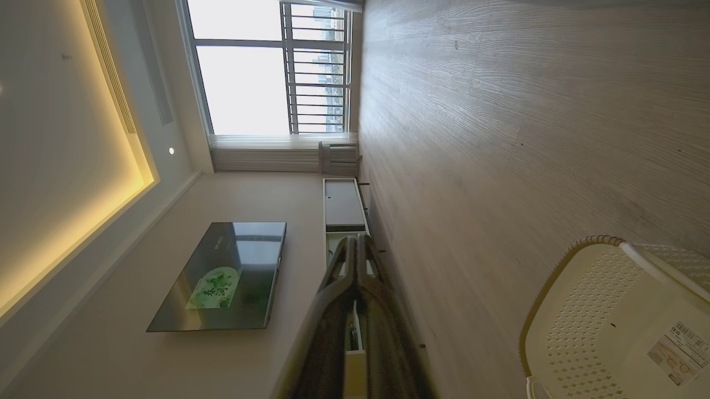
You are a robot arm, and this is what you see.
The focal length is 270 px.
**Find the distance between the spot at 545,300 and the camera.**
39.6 centimeters

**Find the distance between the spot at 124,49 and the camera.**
294.3 centimeters

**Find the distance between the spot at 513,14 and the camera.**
66.9 centimeters

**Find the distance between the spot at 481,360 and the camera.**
89.2 centimeters

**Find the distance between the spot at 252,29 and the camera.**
368.9 centimeters

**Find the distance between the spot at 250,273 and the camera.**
211.9 centimeters

